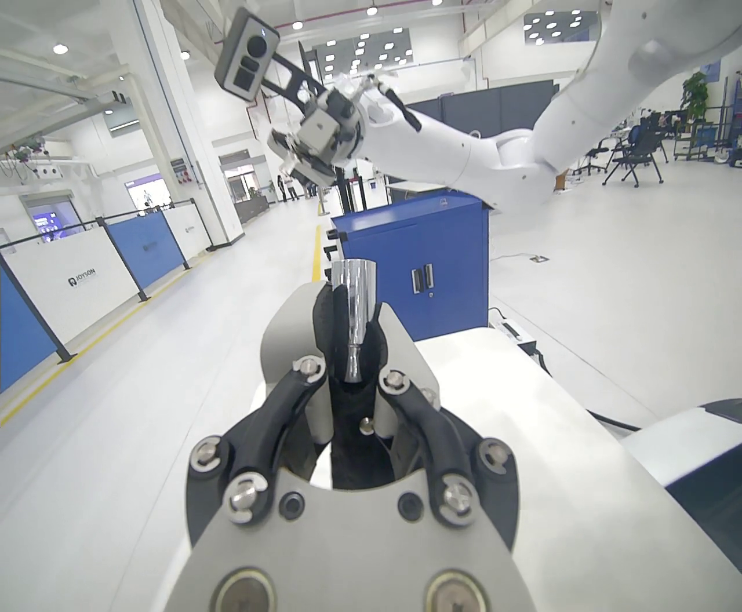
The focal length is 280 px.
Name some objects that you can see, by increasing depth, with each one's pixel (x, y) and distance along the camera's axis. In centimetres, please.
1. blue metal cabinet: [429, 251], 116.0 cm
2. white power supply box: [509, 327], 155.6 cm
3. white barrier panel: [75, 281], 275.0 cm
4. dark gray partition: [480, 110], 351.9 cm
5. dark gray partition: [521, 105], 355.6 cm
6. black office chair: [648, 142], 390.6 cm
7. blue barrier panel: [147, 245], 395.0 cm
8. white barrier panel: [186, 226], 501.5 cm
9. dark gray partition: [246, 210], 702.9 cm

